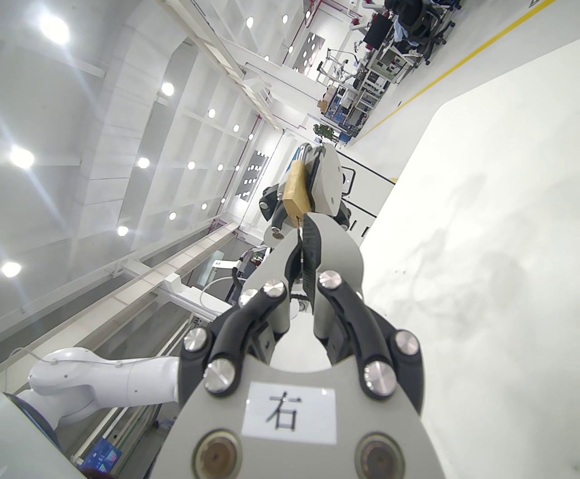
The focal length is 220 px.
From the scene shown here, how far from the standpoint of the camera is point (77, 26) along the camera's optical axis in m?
2.22

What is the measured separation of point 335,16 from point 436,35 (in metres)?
4.09

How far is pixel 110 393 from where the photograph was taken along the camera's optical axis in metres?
0.37

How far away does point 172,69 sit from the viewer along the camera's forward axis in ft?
12.27

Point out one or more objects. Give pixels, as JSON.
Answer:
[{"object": "key", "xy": [298, 233]}]

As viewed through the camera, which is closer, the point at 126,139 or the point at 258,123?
the point at 126,139

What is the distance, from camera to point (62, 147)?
8.846ft

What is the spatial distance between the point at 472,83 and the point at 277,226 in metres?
2.68

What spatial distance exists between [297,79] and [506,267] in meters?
6.11

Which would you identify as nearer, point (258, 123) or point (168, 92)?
point (168, 92)

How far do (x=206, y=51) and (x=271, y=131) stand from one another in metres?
2.94

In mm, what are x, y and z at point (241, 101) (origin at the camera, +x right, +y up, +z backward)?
(-1285, 3527, -5862)

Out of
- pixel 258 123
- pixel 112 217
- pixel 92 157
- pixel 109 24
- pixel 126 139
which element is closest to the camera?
pixel 109 24

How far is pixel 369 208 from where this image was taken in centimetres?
214.8

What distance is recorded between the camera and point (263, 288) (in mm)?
87

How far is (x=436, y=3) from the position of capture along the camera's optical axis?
10.335 feet

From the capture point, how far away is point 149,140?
3902mm

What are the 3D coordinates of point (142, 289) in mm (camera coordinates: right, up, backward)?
(-2745, -1104, -3996)
